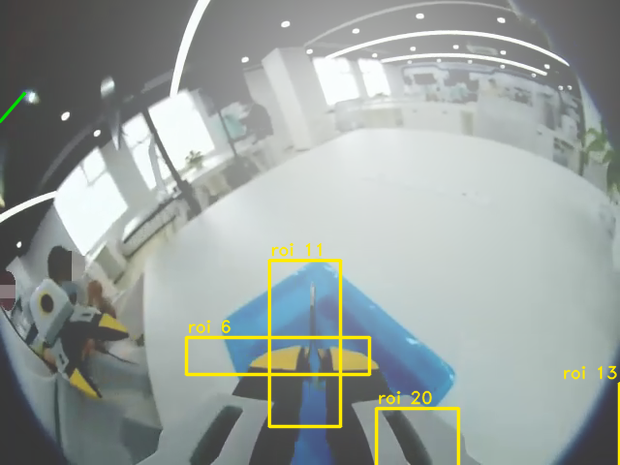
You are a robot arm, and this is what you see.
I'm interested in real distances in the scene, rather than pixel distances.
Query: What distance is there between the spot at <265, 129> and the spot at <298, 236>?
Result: 221.3 cm
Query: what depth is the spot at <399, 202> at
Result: 34.0 cm
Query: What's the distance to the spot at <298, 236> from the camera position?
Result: 34.9 cm
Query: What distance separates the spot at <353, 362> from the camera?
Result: 8.2 cm
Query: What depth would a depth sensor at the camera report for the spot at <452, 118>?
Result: 153.4 cm
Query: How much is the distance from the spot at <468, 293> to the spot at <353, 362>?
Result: 17.9 cm
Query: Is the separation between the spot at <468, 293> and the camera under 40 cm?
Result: yes
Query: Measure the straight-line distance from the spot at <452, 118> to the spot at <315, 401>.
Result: 259.4 cm
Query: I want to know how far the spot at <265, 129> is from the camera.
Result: 203.3 cm
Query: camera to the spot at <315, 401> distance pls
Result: 14.4 cm
